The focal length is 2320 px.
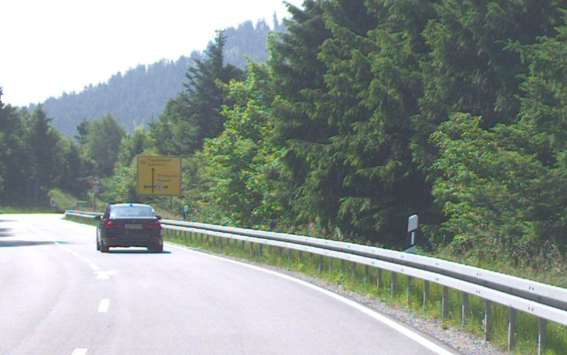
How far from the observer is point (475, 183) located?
67219 millimetres

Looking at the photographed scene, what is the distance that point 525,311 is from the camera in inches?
957

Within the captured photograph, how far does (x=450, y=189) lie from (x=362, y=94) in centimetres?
610

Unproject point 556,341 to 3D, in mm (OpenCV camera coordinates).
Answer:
(2623, 1564, 22235)

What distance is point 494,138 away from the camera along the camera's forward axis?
69.9m

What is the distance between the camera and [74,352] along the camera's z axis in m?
23.2

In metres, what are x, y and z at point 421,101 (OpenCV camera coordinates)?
(4.49, -2.46, 75.57)

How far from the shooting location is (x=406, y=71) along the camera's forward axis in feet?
245

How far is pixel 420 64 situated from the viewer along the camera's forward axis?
249 feet

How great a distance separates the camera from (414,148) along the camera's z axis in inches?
2956

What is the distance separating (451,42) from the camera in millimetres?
73877

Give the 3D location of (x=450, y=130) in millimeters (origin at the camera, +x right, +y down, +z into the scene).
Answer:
(5189, -1450, 72349)

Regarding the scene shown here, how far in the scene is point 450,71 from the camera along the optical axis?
237ft
